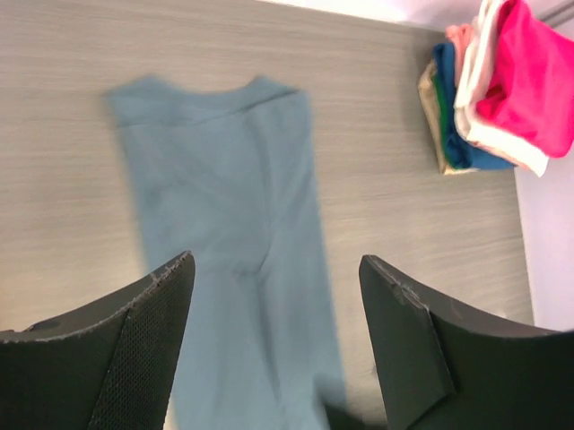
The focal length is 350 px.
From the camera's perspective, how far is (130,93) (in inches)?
17.42

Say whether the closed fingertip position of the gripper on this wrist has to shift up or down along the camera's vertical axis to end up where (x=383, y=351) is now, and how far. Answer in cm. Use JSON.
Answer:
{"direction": "down", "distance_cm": 2.7}

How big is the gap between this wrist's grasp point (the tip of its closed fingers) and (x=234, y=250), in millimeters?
331

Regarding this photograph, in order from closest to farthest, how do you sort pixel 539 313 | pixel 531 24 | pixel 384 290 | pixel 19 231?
pixel 384 290 → pixel 19 231 → pixel 531 24 → pixel 539 313

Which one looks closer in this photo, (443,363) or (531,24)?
(443,363)

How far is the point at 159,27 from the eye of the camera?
465 millimetres

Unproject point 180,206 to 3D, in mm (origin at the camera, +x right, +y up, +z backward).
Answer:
(-137, 13, -451)

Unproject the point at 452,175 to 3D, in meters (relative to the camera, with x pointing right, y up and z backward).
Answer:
(0.302, 0.077, -0.643)

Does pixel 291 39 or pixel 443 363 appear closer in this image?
pixel 443 363

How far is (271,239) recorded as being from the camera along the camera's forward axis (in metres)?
0.494

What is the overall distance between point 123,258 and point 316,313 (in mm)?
270

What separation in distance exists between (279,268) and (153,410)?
395mm

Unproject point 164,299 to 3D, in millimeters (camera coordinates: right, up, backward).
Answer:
(-38, -26, -109)

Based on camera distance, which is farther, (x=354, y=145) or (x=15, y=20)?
(x=354, y=145)

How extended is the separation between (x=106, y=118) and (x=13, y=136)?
3.87 inches

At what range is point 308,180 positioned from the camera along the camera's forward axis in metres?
0.527

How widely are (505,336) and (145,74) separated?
0.495 metres

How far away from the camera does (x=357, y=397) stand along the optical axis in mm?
521

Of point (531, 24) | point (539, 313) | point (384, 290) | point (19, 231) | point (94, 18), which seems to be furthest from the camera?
point (539, 313)

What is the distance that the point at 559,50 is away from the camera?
54.5 cm

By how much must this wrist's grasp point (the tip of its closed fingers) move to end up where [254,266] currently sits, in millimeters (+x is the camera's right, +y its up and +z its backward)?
(-42, -49, -331)

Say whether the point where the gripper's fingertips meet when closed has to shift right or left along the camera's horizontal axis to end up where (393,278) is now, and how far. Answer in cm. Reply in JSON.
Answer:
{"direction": "right", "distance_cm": 3.7}

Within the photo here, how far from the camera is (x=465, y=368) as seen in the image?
0.067 m

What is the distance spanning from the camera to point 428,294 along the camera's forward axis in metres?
0.098

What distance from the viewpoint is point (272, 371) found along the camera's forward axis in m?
0.475

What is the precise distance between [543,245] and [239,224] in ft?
2.065

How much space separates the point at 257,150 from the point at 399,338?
1.399 feet
